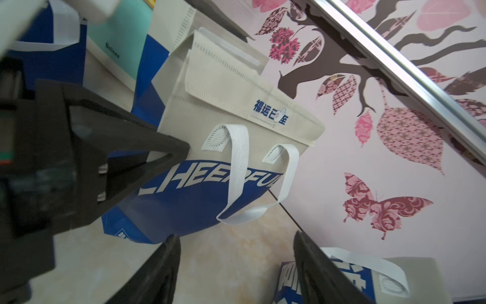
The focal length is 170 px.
1. Need the left-right offset of the bag at column 225, row 106 wrt the fingertips. [cm]
1.1 left
2. Which direction and how far sideways to align the fingertips with the white handle at column 64, row 14? [cm]
22.1 left
3. Approach-axis distance from fingertips to the white handle at column 64, row 14, please. [cm]
19.9
4. State the up/down offset of the white handle at column 64, row 14 from the gripper's pointing line in the tool frame. [cm]
13.1 up
5. Suppose you drive the end effector forward by 5 cm. Would you still come up short of the bag at column 225, row 106? Return a boolean.
True
